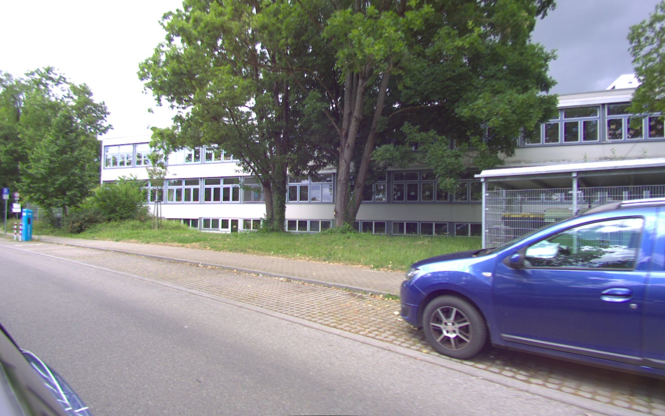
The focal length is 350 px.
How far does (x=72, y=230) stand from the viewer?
2267 centimetres

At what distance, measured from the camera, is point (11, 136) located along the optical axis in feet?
147

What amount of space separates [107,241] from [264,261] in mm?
12903

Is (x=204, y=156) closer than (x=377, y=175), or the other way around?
(x=377, y=175)

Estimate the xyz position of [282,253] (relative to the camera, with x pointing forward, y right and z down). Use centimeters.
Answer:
(1156, -151, 152)

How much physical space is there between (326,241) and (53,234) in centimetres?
2081

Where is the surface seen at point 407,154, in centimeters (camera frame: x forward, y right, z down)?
(1537, 357, -226)

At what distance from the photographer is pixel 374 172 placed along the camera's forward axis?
747 inches

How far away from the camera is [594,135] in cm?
2361

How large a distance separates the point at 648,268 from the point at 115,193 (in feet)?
95.0

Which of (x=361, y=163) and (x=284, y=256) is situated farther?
(x=361, y=163)

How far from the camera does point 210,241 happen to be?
597 inches

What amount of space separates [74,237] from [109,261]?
13148 mm

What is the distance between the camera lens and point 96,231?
887 inches

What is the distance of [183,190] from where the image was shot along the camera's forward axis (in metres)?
34.9

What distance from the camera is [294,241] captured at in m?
14.7

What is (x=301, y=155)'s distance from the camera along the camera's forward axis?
20049mm

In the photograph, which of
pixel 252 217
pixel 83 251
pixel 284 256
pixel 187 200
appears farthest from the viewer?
pixel 187 200

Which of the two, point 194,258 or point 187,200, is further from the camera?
point 187,200

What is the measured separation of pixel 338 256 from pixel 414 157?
6990mm

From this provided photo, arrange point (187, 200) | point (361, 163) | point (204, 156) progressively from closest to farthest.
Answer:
point (361, 163) < point (204, 156) < point (187, 200)

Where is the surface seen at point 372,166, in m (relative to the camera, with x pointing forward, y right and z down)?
(19.24, 2.53, -2.19)

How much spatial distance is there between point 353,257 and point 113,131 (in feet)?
168
